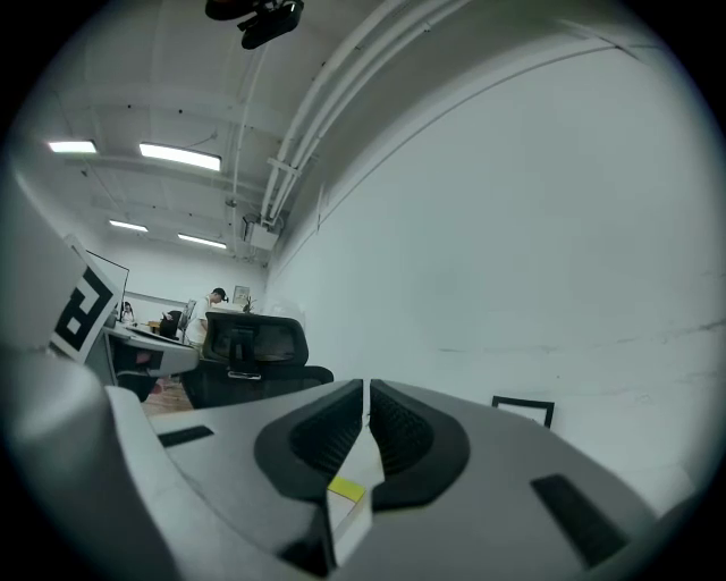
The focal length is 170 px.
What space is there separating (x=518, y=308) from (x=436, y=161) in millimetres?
689

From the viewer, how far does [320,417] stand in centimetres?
6.6

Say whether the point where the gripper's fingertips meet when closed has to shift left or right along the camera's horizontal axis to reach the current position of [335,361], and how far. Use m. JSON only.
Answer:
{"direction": "left", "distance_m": 0.171}

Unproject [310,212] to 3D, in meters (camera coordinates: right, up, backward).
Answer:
(-0.734, 1.077, -2.144)

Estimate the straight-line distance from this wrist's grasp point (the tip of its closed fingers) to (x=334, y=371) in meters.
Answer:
0.988

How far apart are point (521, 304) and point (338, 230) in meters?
1.234

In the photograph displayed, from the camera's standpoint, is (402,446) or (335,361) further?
(335,361)

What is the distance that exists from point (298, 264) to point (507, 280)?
2079 mm

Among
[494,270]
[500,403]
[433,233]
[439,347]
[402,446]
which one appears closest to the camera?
[402,446]

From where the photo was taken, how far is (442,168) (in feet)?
1.950

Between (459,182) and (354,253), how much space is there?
678 mm

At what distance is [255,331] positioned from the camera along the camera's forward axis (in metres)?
0.418

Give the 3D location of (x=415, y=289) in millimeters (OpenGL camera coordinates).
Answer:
(191, 8, -622)

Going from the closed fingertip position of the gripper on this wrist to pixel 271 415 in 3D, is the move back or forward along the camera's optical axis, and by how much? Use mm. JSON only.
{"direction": "back", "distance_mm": 49}

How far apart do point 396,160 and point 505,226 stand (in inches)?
31.04

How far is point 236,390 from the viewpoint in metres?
0.382

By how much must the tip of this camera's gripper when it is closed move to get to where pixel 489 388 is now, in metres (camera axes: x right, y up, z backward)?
(0.333, -0.199, -0.248)

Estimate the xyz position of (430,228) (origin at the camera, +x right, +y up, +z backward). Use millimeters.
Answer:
(253, 244, -611)

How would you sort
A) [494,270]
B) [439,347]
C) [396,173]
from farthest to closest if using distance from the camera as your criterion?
[396,173] → [439,347] → [494,270]

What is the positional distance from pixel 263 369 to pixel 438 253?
26.26 inches

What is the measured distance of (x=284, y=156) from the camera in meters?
1.457

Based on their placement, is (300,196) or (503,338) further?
(300,196)

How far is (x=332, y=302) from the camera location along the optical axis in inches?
45.04

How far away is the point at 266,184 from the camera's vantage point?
2757 millimetres

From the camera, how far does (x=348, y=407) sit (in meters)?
0.086

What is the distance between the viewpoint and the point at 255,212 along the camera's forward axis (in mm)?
3200
